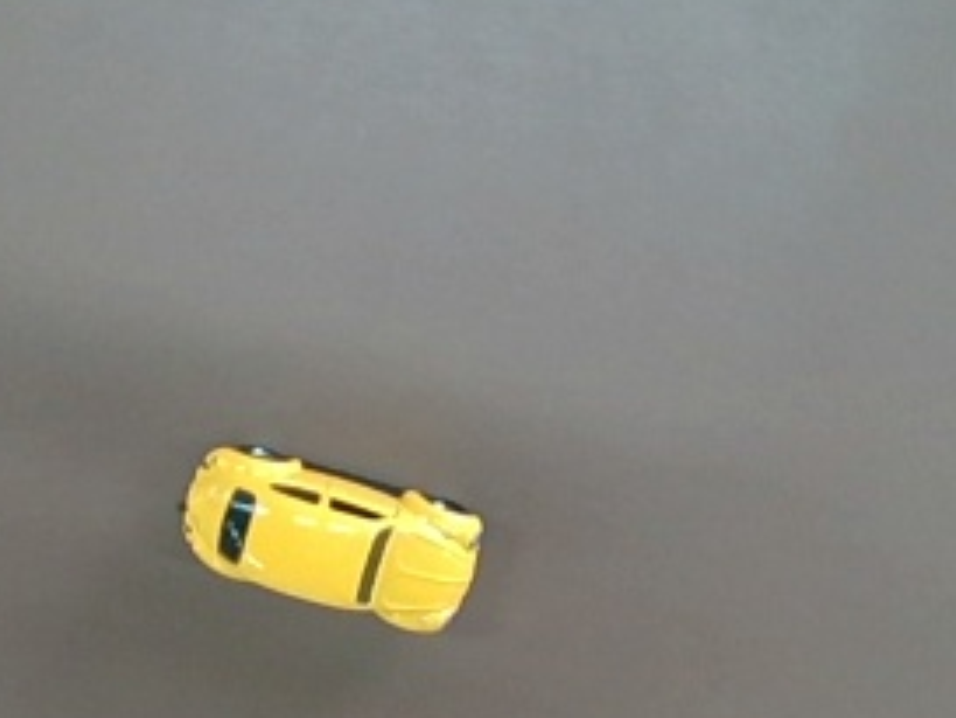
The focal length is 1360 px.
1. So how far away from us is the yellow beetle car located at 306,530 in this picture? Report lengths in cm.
Around 46.5 cm.
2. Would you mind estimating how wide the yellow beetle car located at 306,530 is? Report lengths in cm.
Around 4.6 cm.
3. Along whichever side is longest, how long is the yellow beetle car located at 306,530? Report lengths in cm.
Around 10.5 cm.
